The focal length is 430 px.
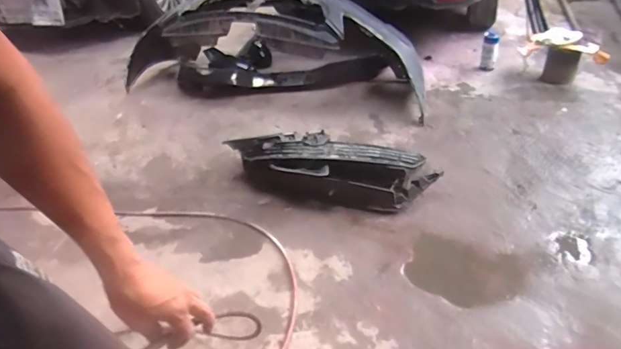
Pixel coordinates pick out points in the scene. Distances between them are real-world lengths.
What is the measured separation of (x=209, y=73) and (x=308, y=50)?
837mm

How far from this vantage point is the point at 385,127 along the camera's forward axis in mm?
1992

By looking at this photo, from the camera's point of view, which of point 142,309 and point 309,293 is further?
point 309,293

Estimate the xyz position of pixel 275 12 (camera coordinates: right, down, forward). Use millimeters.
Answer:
(-171, -810, 2126)

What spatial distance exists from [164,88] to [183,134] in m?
0.480

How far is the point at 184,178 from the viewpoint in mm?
1922

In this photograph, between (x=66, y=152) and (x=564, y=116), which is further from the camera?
(x=564, y=116)

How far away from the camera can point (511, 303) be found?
123.6 cm

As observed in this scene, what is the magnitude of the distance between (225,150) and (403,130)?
830 millimetres

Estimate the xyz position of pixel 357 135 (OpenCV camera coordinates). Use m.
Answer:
(0.224, -0.185, 1.991)

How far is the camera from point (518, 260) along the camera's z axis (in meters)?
1.374

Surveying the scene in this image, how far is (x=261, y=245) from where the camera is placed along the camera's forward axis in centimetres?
156.6

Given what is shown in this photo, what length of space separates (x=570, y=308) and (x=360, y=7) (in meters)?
1.606

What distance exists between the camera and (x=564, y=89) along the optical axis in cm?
197.0

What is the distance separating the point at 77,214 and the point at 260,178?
1360 mm

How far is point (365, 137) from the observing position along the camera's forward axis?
1987 millimetres

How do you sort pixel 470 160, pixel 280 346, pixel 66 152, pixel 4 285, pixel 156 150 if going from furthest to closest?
1. pixel 156 150
2. pixel 470 160
3. pixel 280 346
4. pixel 4 285
5. pixel 66 152

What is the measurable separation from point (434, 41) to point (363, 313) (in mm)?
2048

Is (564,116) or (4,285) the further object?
(564,116)

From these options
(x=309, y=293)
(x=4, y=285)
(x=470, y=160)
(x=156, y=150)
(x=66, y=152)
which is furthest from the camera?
(x=156, y=150)

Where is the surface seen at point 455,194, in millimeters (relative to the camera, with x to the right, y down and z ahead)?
(564, 79, 1620)

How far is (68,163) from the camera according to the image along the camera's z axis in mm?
449

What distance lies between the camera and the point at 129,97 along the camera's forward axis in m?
2.602
